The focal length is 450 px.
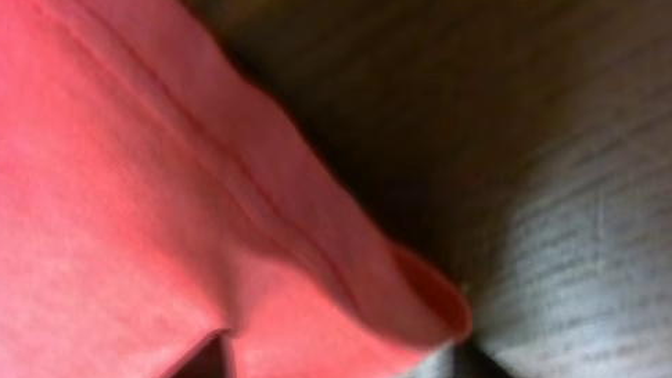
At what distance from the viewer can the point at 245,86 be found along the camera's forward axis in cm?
7.7

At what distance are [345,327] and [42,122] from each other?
2.90 inches

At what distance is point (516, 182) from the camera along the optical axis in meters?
0.075

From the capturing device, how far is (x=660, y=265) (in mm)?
76

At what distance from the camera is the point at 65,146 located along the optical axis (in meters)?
0.090

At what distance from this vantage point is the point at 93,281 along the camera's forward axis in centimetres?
10.6

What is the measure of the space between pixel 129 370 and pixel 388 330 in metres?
0.074

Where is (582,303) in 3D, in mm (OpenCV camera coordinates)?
(46, 21, 83)

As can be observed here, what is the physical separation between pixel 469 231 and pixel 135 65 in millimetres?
66

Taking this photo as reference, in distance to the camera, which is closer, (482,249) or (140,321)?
(482,249)

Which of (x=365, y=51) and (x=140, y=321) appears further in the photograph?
(x=140, y=321)

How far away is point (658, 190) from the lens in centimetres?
7.1

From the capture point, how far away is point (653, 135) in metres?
0.067

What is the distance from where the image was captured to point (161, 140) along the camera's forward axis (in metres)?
0.085

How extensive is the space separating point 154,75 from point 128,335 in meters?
0.069

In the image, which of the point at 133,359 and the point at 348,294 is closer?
the point at 348,294

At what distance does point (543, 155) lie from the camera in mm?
72

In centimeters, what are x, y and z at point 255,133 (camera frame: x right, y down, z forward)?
(-1.4, -1.0, 8.1)

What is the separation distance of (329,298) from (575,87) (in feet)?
0.190

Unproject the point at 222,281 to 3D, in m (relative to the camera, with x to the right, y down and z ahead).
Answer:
(-0.024, 0.020, 0.096)

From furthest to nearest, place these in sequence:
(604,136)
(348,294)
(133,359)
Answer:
(133,359) → (348,294) → (604,136)

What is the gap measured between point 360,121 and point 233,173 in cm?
2.7

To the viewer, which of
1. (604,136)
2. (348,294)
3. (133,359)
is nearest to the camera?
(604,136)
